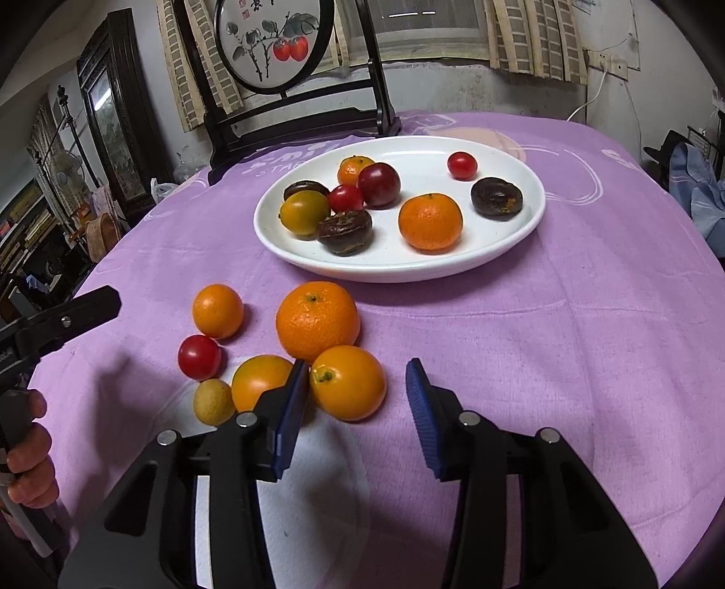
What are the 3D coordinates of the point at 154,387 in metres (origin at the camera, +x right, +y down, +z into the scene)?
(-0.154, 0.068, 0.159)

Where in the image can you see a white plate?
(521, 236)

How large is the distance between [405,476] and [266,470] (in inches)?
2.68

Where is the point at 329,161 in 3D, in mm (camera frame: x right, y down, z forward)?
(-35, -159, 301)

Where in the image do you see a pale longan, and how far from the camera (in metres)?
[213, 401], 0.127 metres

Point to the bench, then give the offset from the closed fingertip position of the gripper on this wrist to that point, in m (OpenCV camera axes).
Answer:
(567,354), offset (0.112, -0.005, -0.011)

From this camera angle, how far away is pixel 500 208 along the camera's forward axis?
185mm

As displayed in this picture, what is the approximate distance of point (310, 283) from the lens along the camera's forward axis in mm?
147

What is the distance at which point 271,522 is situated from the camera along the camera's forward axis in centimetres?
9.4

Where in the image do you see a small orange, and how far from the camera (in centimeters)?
(348, 383), 11.0 centimeters

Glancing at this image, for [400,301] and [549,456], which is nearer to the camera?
[549,456]

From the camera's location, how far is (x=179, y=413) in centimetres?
14.3

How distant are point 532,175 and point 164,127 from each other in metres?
1.742

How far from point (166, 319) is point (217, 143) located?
42.3 cm

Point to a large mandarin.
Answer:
(318, 320)

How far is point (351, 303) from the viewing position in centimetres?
14.4

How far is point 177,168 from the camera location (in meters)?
1.154

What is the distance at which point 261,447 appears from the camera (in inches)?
2.72

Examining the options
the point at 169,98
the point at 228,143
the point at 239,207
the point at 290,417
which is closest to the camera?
the point at 290,417

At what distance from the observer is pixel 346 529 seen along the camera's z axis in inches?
3.51

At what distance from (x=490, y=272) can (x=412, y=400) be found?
0.358ft

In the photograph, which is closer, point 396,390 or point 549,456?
point 549,456

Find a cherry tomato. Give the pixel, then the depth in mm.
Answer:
[200, 357], 147 mm
